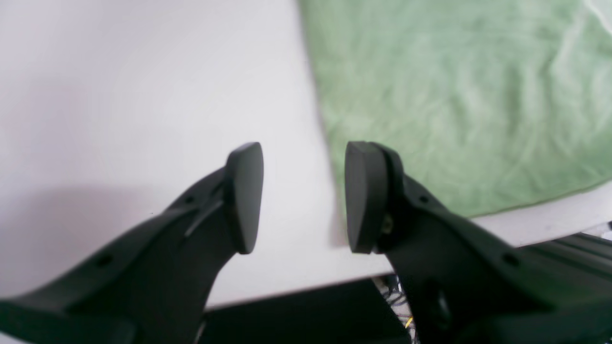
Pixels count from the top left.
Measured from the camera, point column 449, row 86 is 21.9 centimetres away.
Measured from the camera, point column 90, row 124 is 20.6 centimetres away.
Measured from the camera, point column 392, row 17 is 21.5 centimetres away.
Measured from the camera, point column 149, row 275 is 6.0 centimetres away.
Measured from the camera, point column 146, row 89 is 20.8 centimetres away.
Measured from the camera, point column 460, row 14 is 21.8 centimetres away.
